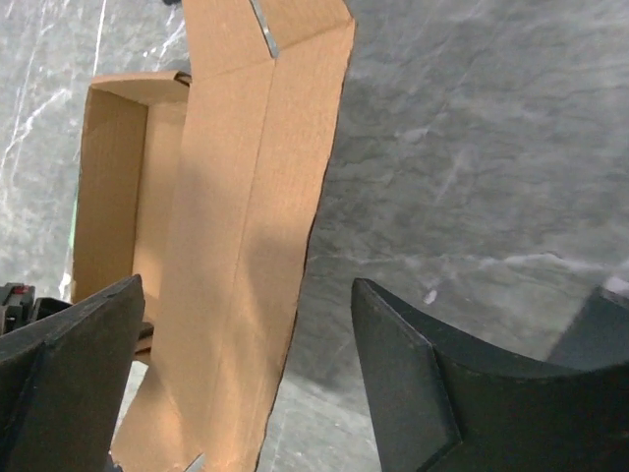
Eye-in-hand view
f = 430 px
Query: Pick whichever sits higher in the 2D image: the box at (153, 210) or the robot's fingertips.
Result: In the 2D image, the box at (153, 210) appears higher than the robot's fingertips.
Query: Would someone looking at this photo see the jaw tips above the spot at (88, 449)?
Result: Yes.
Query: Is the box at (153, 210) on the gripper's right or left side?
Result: My answer: left.
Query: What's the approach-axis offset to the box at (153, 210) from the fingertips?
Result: 15.2 centimetres more.
